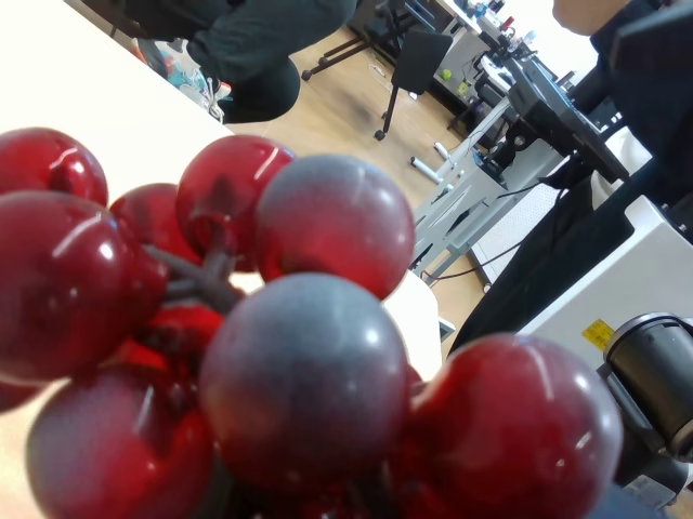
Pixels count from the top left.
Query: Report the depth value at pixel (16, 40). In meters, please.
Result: Approximately 0.543 m.
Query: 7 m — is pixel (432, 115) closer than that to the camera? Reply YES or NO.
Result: YES
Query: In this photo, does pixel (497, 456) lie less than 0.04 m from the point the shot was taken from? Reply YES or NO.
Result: NO
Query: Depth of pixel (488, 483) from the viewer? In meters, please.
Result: It's roughly 0.069 m from the lens.
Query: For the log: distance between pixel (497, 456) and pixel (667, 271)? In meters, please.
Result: Best guess: 0.829 m.
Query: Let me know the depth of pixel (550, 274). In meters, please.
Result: Somewhere near 0.899 m.
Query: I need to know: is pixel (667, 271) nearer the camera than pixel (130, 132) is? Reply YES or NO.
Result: NO
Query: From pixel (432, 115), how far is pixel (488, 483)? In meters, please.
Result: Just about 4.851 m.
